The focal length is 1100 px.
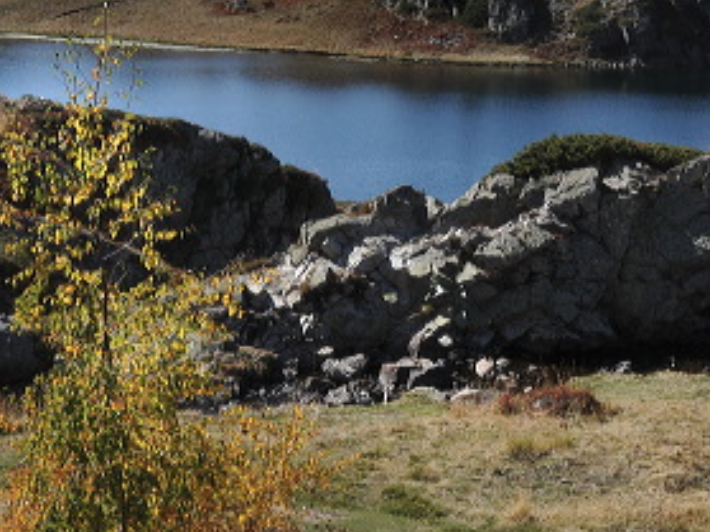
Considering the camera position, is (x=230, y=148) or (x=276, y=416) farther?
(x=230, y=148)

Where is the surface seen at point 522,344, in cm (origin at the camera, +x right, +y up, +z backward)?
(583, -276, -3788)

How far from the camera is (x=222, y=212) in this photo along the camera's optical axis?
5056 cm

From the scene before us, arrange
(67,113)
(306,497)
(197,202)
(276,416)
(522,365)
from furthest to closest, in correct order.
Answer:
(197,202) > (522,365) > (276,416) > (306,497) > (67,113)

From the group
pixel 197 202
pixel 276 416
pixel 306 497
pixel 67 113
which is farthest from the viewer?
pixel 197 202

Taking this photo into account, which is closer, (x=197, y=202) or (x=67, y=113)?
(x=67, y=113)

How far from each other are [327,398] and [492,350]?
605 centimetres

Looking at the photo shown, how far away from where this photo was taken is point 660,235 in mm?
39316

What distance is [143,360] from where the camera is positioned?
1094 cm

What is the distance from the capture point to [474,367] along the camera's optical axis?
36.3 meters

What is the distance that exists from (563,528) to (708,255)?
19.8 m

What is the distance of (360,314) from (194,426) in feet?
87.2

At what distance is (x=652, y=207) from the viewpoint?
39.9 metres

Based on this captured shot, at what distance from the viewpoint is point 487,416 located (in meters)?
30.5

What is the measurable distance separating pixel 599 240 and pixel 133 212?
2995cm

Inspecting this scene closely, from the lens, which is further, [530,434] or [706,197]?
[706,197]

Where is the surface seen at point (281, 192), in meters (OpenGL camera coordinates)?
(-3.23, 3.38, -51.78)

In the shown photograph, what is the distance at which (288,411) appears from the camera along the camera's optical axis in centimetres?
3264

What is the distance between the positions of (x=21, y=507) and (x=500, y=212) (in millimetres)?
32736

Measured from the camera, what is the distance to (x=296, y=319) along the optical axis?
38404 millimetres

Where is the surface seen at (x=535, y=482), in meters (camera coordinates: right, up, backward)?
(4.11, -4.95, -24.82)

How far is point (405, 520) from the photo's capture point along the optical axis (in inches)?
909

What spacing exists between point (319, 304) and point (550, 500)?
16333 mm
